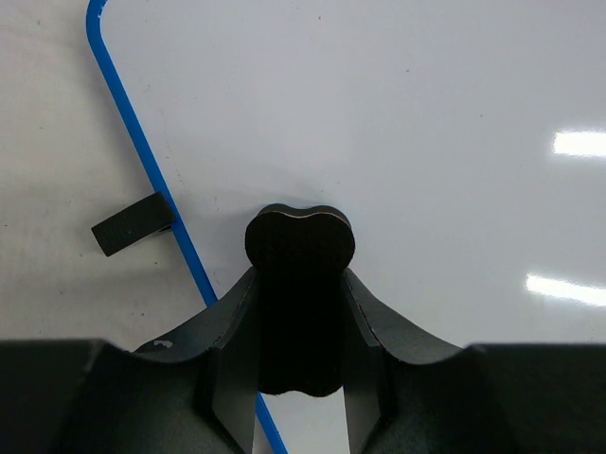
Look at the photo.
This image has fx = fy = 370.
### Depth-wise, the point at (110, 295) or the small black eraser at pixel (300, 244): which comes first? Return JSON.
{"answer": "small black eraser at pixel (300, 244)"}

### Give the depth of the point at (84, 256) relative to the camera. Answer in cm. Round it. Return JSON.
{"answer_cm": 15}

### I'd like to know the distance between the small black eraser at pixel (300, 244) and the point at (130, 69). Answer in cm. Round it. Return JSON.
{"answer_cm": 10}

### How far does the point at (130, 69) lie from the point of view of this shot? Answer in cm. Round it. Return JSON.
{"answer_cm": 15}

